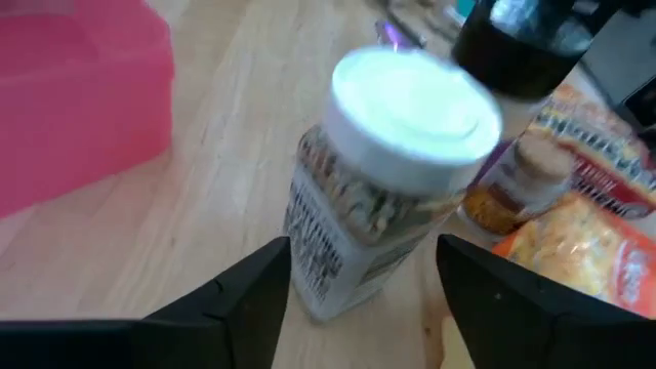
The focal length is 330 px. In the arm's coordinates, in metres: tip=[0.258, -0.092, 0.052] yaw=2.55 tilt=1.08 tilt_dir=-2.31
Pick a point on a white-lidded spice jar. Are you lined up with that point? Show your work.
White-lidded spice jar: at (384, 190)
Spot straight below the gripper: (361, 246)
Gap right in the image ~ -0.003 m
Gap up in the image ~ -0.001 m
Image right, in the arm's axes = (cos(yaw), sin(yaw)) = (cos(2.55), sin(2.55)) = (-0.830, 0.558)
Image up, in the arm's axes = (-sin(yaw), cos(yaw)) = (-0.558, -0.830)
Move = gap right * image right + gap up * image up = -0.003 * (-0.830, 0.558) + (-0.001) * (-0.558, -0.830) = (0.003, -0.001) m
New position = tip + move = (0.258, -0.092) + (0.003, -0.001) = (0.261, -0.093) m
Length of the move = sqrt(0.003**2 + (-0.001)**2) = 0.003 m
Lined up (within 0.02 m)? 0.003 < 0.02, so yes
